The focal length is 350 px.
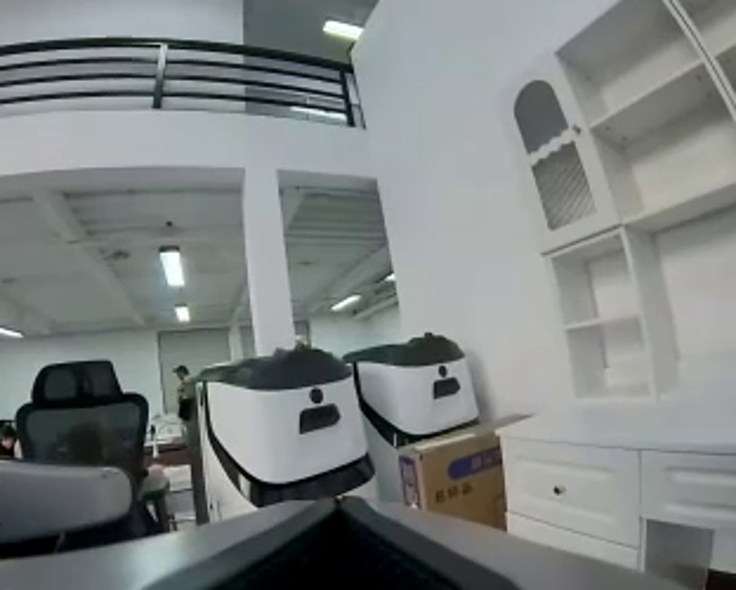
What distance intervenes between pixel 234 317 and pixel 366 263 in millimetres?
2253

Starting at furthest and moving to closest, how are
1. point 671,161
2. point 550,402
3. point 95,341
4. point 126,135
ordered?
point 95,341 > point 126,135 > point 550,402 > point 671,161

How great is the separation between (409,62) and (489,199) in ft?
3.928

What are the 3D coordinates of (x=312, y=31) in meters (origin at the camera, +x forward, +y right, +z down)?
(3.713, -0.620, -3.114)

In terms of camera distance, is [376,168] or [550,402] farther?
[376,168]

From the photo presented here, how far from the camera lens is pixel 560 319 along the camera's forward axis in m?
1.088

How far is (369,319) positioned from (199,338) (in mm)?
2977

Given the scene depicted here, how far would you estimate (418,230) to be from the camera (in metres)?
2.180

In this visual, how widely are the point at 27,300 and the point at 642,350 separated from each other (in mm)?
6170

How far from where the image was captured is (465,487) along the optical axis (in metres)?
1.085

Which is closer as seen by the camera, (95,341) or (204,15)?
(204,15)

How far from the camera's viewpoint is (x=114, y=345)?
16.326ft

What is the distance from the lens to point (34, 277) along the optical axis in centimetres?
316.3

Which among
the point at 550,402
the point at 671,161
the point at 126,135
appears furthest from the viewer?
the point at 126,135

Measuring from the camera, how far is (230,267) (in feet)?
14.369

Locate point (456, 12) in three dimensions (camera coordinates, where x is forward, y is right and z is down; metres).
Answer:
(1.696, 0.494, -1.562)

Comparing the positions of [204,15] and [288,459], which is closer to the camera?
[288,459]

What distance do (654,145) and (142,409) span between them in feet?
6.644

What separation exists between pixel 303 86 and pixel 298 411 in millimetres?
2801

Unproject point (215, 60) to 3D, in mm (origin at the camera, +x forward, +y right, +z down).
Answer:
(2458, -1180, -1890)

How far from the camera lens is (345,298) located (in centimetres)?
580.8

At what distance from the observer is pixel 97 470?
0.113 m

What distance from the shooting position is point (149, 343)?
5242 millimetres
